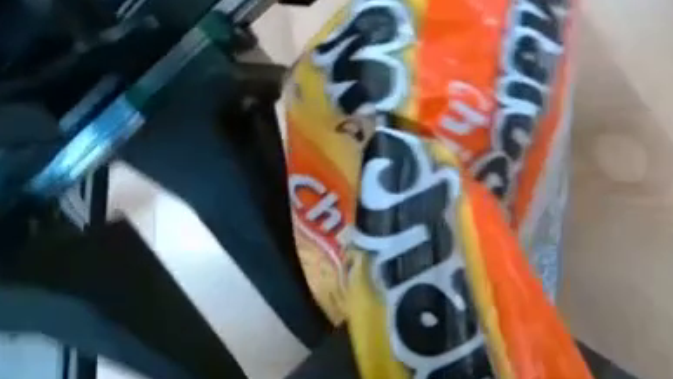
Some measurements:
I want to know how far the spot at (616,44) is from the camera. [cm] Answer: 13.5 centimeters
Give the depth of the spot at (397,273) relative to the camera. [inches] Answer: 2.6 inches
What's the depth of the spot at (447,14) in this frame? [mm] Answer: 81 millimeters
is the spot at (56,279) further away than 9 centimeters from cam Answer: yes
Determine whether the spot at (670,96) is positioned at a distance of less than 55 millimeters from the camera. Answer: no
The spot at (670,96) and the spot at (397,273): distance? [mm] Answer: 92 millimeters
